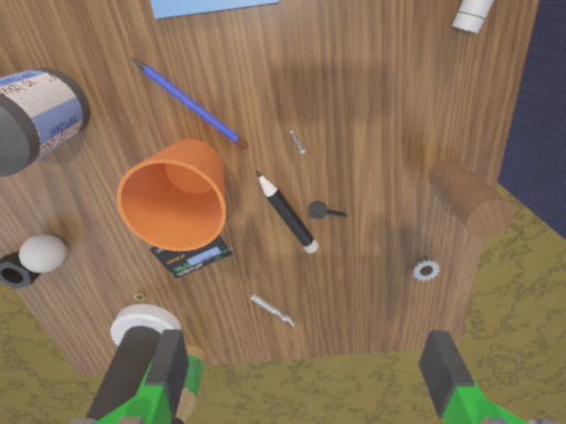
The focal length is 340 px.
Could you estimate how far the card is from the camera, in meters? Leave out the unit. 0.413
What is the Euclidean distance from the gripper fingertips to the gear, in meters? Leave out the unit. 0.316
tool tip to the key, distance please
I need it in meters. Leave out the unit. 0.249
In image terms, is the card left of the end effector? Yes.
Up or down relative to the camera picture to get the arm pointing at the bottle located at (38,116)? up
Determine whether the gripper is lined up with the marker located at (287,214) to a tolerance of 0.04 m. No.
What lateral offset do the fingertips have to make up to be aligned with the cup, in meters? left: 0.117
